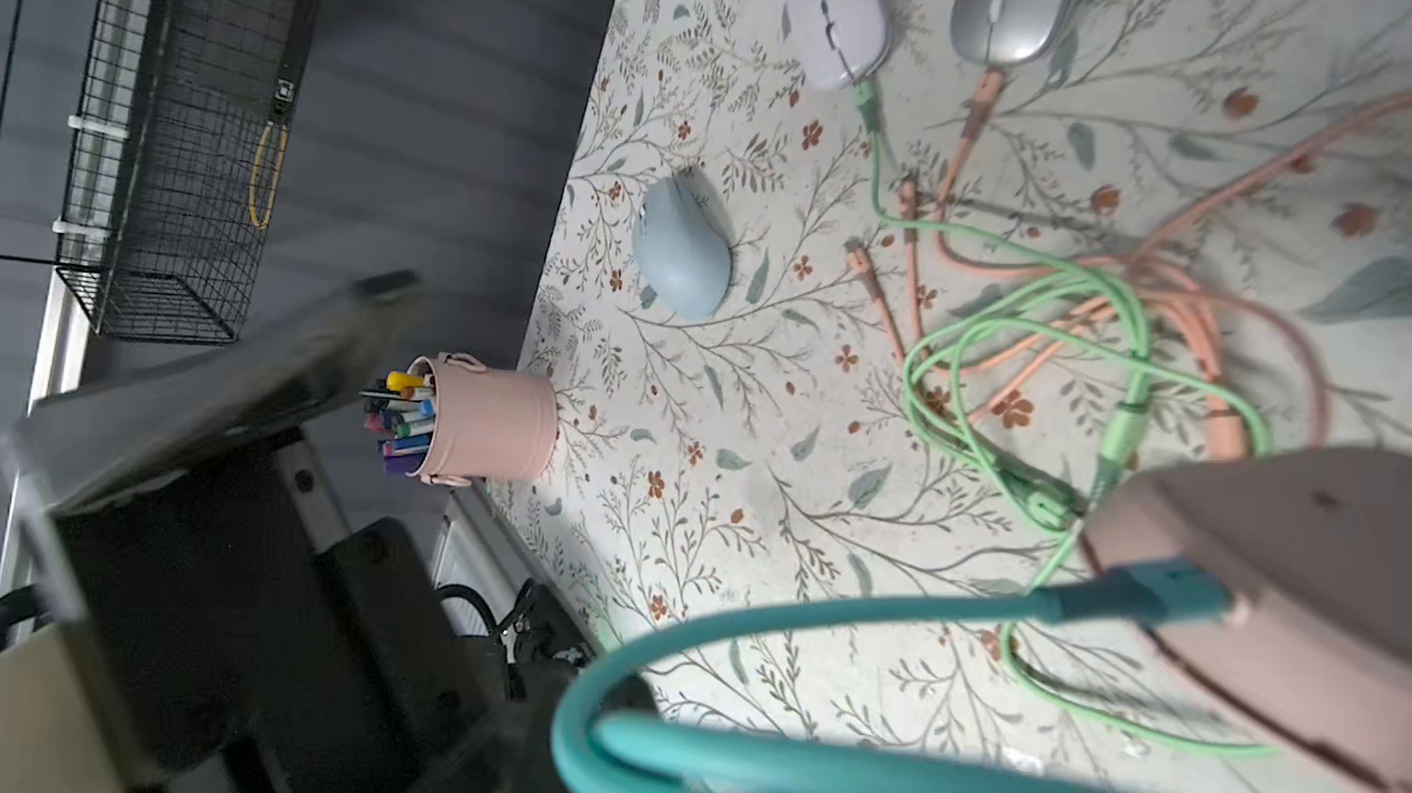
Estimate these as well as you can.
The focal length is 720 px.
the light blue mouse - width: 5.9 cm
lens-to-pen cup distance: 61.3 cm
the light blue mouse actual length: 9.3 cm
